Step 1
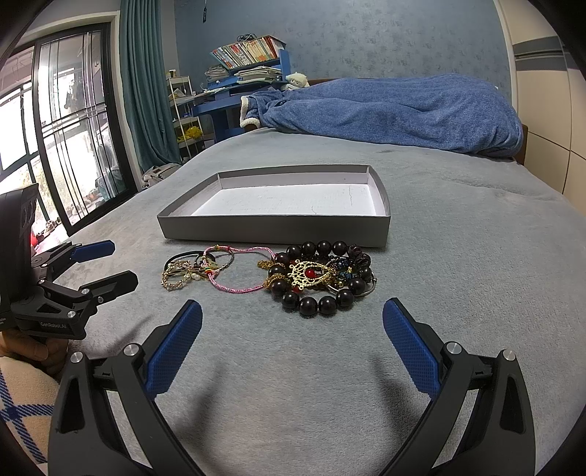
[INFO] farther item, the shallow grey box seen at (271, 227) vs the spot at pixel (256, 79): The spot at pixel (256, 79)
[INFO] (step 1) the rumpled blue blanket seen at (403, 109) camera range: 77.7 cm
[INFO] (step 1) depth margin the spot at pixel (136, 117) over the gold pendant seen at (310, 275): 121.3 cm
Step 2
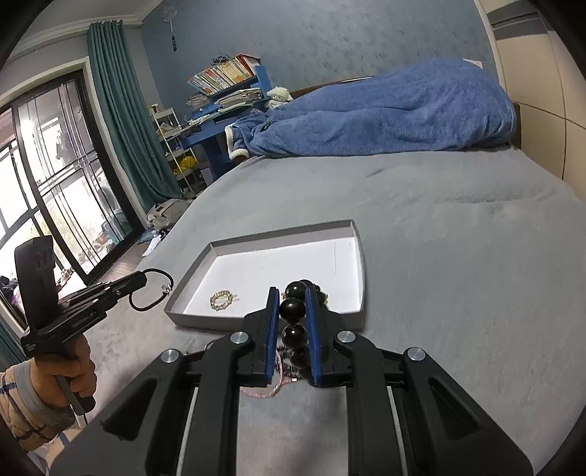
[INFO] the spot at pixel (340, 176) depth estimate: 64.6 cm
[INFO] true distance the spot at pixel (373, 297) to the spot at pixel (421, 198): 29.0 cm
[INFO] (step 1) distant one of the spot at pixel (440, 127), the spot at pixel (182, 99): The spot at pixel (182, 99)
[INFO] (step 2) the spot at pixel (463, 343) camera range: 16.8 cm
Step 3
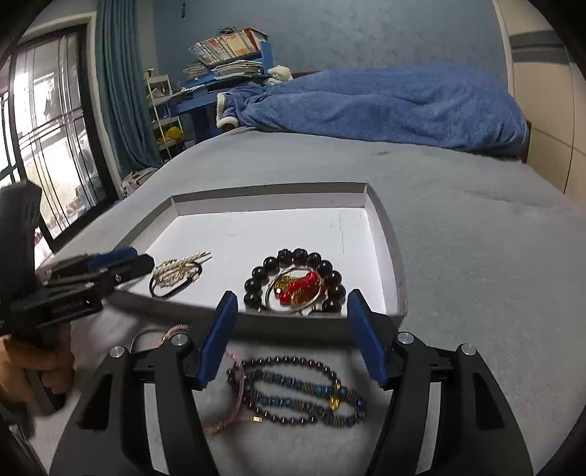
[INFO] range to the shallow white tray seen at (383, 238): 19.8 cm
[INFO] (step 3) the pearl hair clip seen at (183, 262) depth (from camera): 21.8 cm
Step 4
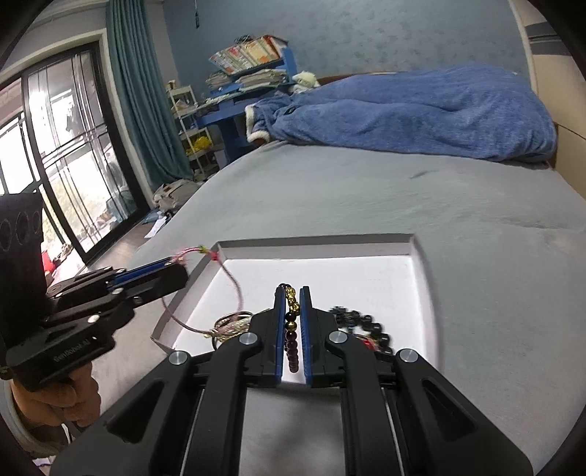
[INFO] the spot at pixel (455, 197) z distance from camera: 36.8 cm
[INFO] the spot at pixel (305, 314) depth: 9.6 cm
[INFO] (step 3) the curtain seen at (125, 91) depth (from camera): 119.7 cm
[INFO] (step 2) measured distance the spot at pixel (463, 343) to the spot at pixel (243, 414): 24.5 cm
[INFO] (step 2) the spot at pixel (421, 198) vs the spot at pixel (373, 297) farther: The spot at pixel (421, 198)
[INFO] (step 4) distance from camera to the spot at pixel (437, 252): 26.9 cm
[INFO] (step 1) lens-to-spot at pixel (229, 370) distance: 12.9 cm
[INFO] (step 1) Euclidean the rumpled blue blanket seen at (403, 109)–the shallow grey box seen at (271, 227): 93.3 cm
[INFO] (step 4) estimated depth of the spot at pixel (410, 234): 25.5 cm
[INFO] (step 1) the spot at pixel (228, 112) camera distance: 184.8 cm
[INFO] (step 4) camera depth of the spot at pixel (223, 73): 137.4 cm
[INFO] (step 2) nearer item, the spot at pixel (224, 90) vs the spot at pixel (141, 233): The spot at pixel (224, 90)
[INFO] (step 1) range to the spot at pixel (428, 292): 16.5 cm
